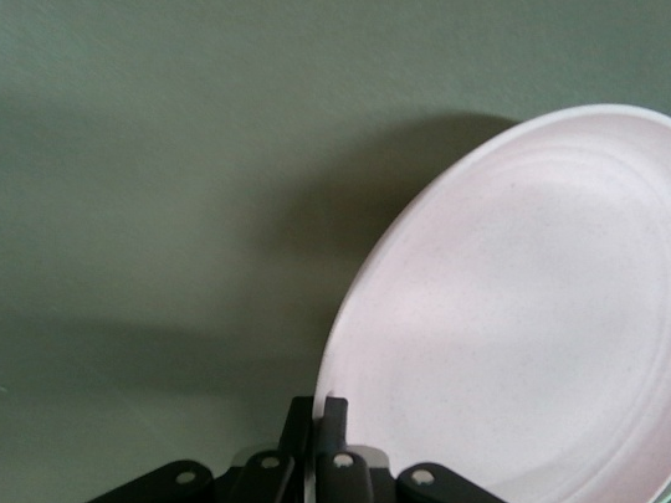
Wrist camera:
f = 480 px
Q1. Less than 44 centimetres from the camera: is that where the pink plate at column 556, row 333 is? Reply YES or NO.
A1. YES

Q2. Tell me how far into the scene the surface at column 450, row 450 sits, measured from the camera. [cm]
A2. 19.5 centimetres

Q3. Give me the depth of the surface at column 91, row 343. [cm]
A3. 18.9 centimetres

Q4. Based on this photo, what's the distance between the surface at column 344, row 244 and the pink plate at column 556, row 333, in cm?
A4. 9.5 centimetres

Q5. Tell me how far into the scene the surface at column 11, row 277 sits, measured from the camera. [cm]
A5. 17.8 centimetres

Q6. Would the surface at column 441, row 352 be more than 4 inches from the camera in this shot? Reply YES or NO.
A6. YES

